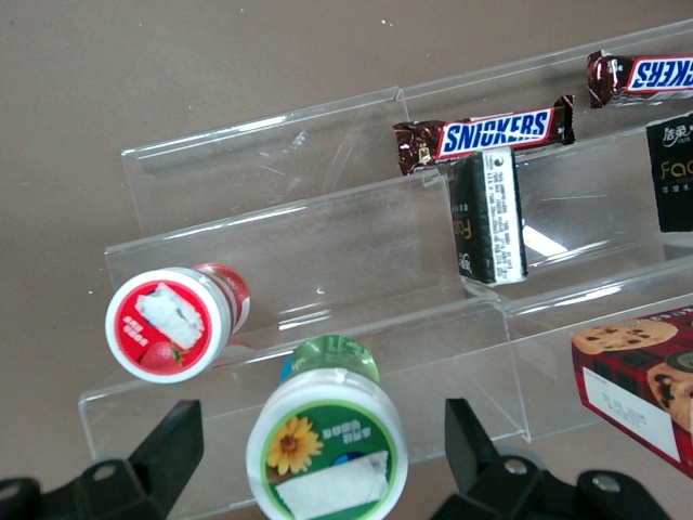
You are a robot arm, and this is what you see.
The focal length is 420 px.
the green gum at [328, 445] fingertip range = 2.0 cm.
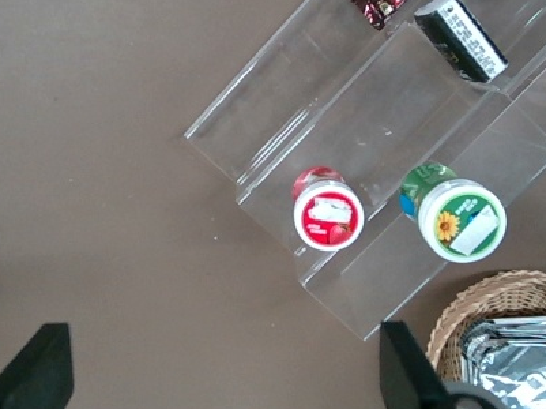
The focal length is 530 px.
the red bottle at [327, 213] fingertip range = 26.6 cm.
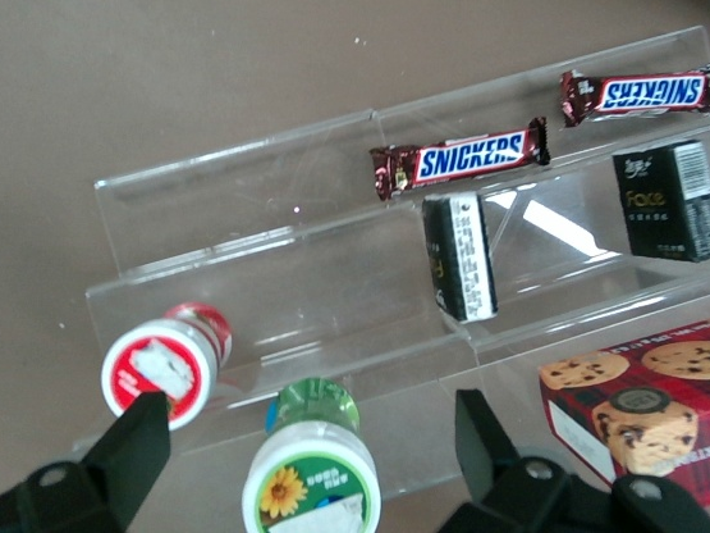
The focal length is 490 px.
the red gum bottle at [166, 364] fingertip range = 12.5 cm.
